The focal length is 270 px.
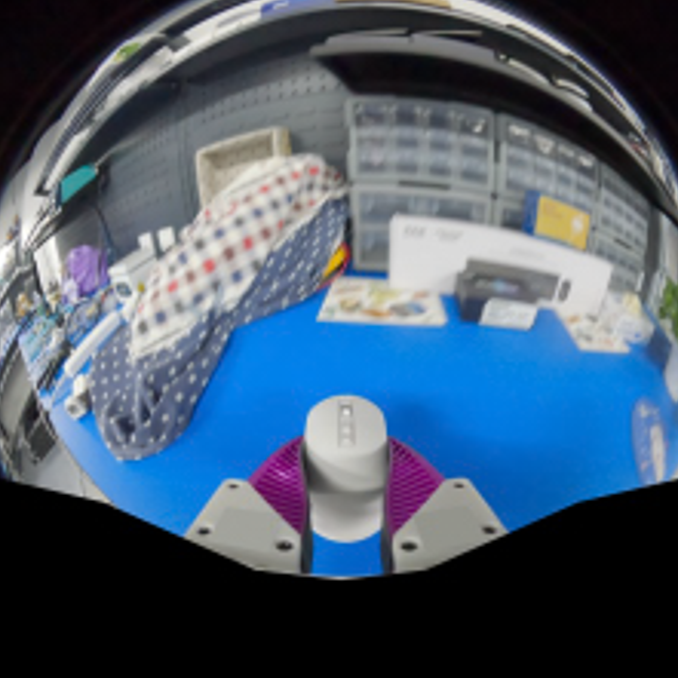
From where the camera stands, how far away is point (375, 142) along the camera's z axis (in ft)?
1.294

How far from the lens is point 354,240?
52.1 cm

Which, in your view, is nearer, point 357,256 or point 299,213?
point 299,213

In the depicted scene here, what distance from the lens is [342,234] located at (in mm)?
503

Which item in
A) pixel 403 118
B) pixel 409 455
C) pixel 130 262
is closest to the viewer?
pixel 409 455

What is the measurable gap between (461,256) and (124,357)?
23.99 inches

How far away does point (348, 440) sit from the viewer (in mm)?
126

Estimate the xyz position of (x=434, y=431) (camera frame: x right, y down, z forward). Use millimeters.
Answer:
(101, 98, 261)

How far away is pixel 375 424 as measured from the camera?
13.4cm

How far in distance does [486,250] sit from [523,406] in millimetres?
283

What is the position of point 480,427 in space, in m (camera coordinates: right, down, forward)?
(0.156, 0.099, 0.256)

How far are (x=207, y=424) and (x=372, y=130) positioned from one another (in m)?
0.541

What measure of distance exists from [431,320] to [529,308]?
176mm

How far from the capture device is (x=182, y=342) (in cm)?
34.6

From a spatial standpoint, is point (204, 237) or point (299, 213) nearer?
point (204, 237)

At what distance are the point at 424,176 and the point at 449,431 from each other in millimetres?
435

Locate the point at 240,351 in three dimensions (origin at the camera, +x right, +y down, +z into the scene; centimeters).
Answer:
(-14.8, 1.9, 38.6)

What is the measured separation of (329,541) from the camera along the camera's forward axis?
0.178m

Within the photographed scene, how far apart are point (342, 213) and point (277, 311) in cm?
23.0

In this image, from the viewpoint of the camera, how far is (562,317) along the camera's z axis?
403mm

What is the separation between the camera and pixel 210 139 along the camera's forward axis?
21.86 inches

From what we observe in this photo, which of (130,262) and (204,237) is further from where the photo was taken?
(130,262)

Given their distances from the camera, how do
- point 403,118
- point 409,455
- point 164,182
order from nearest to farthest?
point 409,455, point 403,118, point 164,182
